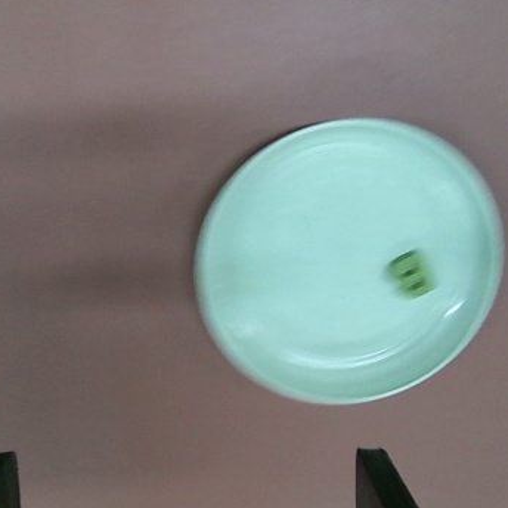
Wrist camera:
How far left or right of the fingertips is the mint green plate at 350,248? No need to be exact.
10 centimeters right

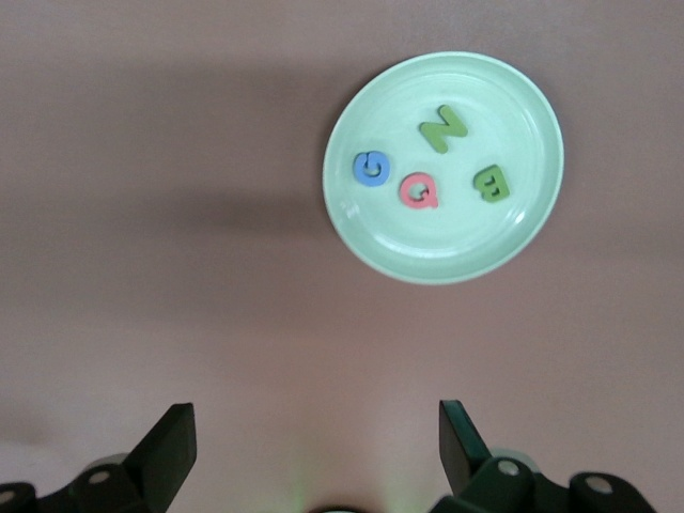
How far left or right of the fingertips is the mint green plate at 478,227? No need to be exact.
14 centimeters right

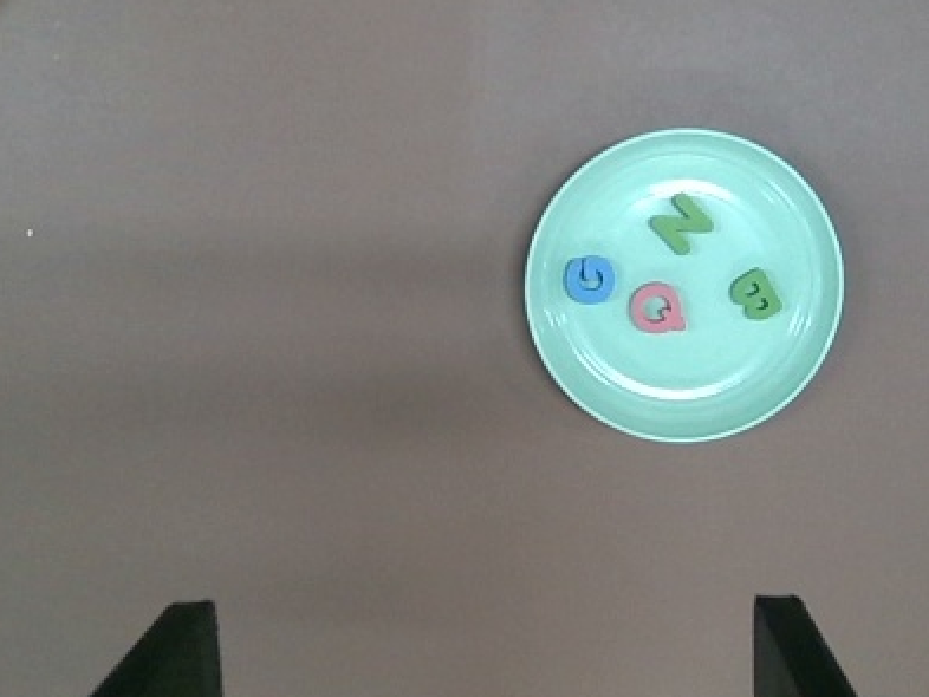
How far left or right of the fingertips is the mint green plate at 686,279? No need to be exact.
10 centimeters right

